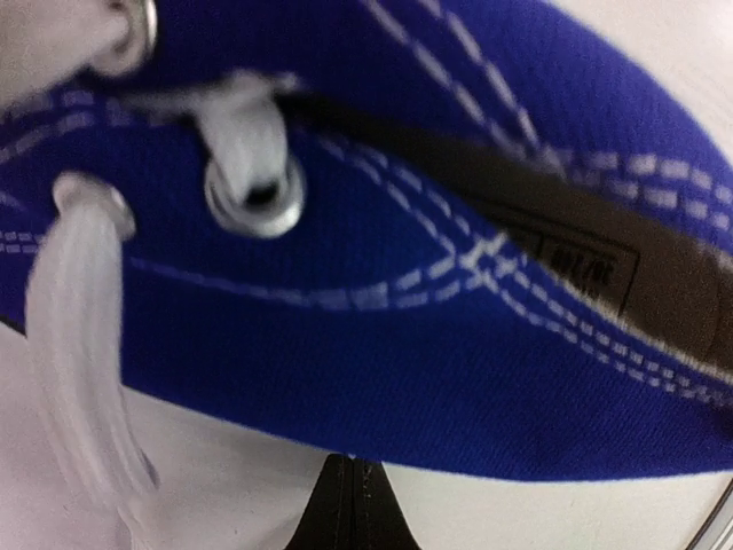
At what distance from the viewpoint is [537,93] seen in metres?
0.079

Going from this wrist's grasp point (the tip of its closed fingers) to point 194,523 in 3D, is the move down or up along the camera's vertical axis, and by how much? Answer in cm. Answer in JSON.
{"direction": "down", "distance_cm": 2.7}

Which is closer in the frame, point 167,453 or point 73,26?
point 73,26

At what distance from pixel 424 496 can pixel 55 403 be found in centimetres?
11.3

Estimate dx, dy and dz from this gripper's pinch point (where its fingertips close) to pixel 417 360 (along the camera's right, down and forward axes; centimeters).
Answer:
(1.4, -3.0, -0.5)

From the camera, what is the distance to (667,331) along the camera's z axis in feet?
0.297

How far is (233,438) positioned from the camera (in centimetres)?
9.1

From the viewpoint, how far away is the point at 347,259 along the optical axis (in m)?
0.079

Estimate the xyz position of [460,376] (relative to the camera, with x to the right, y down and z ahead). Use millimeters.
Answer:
(25, 26, 90)

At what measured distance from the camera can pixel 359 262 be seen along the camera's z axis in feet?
0.260

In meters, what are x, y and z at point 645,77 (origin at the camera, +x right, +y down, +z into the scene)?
(0.082, -0.054, 0.080)

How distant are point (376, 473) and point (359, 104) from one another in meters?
0.081

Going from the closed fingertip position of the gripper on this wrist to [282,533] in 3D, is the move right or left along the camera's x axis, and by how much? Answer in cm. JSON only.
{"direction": "left", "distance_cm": 2.3}

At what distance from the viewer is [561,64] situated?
0.077m

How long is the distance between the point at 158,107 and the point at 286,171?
0.118 ft

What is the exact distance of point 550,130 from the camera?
0.081 metres

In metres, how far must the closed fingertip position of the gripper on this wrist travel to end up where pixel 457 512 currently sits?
0.039

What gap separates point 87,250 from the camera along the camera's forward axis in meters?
0.081

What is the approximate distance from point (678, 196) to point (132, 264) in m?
0.148

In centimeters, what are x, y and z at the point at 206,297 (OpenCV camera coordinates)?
(-3.4, 0.7, 8.3)

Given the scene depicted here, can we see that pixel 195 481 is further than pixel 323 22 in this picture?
Yes

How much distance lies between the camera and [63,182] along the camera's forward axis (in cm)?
7.8

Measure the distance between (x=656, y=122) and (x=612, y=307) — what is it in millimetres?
54

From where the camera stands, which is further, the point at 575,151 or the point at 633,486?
the point at 633,486

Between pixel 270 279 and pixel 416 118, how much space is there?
4.7 cm
